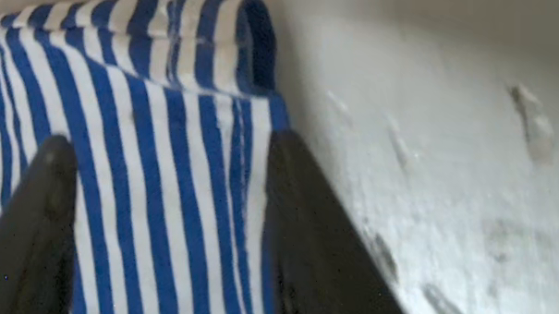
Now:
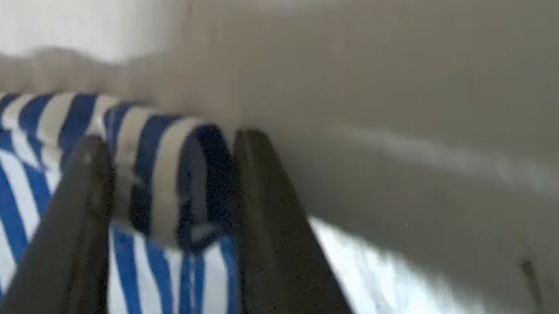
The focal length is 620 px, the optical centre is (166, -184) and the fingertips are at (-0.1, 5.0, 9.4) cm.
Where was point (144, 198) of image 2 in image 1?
[205, 58]
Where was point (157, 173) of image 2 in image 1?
[216, 39]
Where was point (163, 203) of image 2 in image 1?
[220, 66]
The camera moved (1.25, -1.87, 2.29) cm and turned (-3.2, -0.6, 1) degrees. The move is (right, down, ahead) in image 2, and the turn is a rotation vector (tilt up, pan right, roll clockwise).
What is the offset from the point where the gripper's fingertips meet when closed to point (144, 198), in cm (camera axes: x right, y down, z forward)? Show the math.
Match in image 1: (205, 58)
Lens distortion: small
Corrected for the turn = (205, 58) rotated by (3.2, 0.6, -1) degrees = (215, 18)
Disparity in y = 18 - 198 = -180 px
Pixels from centre = 18 - (-184) = 202 px
Depth = (focal length * move down - pixels from centre * move ahead) / disparity = (620 * (-1.87) - 202 * 2.29) / (-180) = (-1159.4 - 462.58) / (-180) = -1621.98 / (-180) = 9.0 cm
Right of the camera ≈ -0.3 cm
Down from the camera ≈ 5.2 cm
From the fingertips = (right, down, depth) - fingertips = (-0.3, 5.2, 9.0) - (-0.1, 5.0, 9.4) = (-0.2, 0.2, -0.4) cm
Between the fingers? yes
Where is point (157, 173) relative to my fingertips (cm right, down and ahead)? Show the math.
Match in image 1: (216, 39)
Lens distortion: small
Corrected for the turn = (216, 39) rotated by (3.2, 0.6, -1) degrees = (225, 0)
Disparity in y = 0 - 173 = -173 px
Pixels from centre = 0 - (-184) = 184 px
Depth = (focal length * move down - pixels from centre * move ahead) / disparity = (620 * (-1.87) - 184 * 2.29) / (-173) = (-1159.4 - 421.36) / (-173) = -1580.76 / (-173) = 9.1 cm
Right of the camera ≈ -0.1 cm
Down from the camera ≈ 4.9 cm
From the fingertips = (right, down, depth) - fingertips = (-0.1, 4.9, 9.1) - (-0.1, 5.0, 9.4) = (0.0, -0.1, -0.3) cm
Between the fingers? yes
